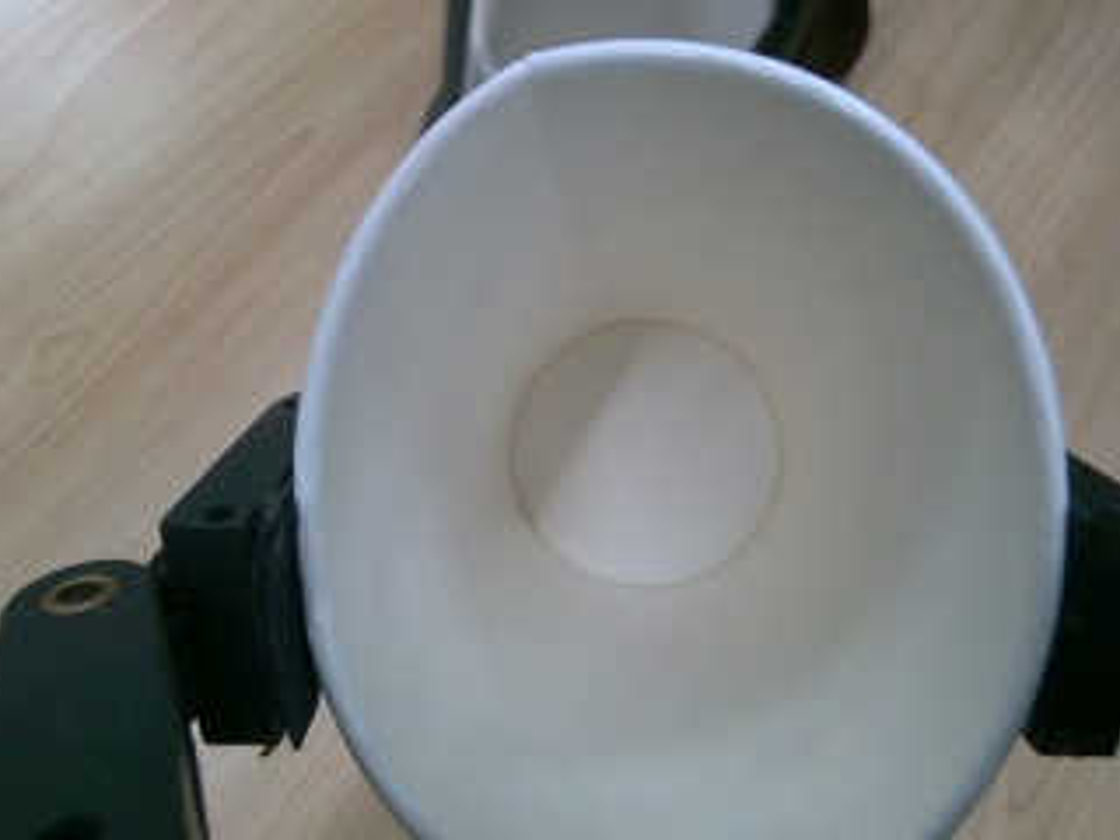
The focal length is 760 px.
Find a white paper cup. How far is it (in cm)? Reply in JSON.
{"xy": [684, 484], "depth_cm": 13.7}
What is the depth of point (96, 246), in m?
0.22
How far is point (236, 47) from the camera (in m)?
0.25
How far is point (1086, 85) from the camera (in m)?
0.30
